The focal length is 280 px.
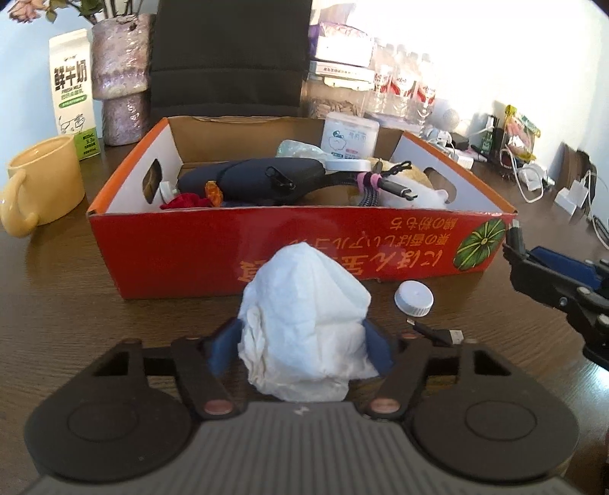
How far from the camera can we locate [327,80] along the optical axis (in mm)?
406

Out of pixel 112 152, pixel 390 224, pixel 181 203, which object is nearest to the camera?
pixel 390 224

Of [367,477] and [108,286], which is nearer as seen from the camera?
[367,477]

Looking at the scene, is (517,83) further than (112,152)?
Yes

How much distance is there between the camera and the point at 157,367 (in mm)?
82

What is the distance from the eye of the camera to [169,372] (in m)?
0.083

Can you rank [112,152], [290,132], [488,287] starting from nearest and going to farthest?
[488,287]
[290,132]
[112,152]

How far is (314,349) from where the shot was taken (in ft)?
0.367

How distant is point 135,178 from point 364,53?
41.2cm

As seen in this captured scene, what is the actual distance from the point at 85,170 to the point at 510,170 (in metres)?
0.935

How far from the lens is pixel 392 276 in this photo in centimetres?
21.4

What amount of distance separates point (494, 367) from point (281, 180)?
180 millimetres

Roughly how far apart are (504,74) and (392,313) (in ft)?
2.753

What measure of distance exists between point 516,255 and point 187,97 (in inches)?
19.35

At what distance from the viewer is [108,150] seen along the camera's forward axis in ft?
1.307

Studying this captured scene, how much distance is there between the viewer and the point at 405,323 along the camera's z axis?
19.1cm

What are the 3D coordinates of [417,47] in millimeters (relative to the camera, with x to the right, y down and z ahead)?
(266, -479, 489)

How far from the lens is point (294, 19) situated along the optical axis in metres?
0.338

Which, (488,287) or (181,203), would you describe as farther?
(488,287)

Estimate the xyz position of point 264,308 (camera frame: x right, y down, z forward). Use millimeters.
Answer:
(-17, 24, 124)

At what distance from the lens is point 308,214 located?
0.514 ft

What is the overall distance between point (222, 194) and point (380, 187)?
0.416 feet

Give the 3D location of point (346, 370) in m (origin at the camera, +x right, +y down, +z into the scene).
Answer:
(0.020, 0.051, 0.118)
